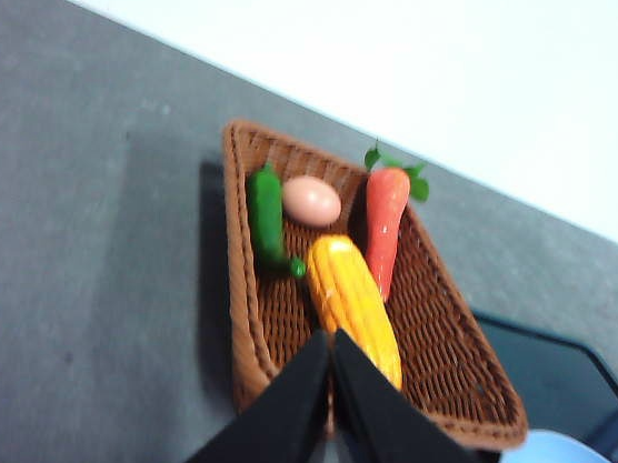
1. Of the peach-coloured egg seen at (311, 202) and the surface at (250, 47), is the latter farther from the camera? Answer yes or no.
yes
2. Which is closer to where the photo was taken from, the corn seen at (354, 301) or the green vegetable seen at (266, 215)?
the corn
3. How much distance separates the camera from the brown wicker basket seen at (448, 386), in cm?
35.2 centimetres
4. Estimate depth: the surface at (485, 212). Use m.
0.807 metres
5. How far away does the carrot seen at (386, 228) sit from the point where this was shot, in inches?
17.7 inches
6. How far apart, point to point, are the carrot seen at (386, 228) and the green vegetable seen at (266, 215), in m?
0.119 metres
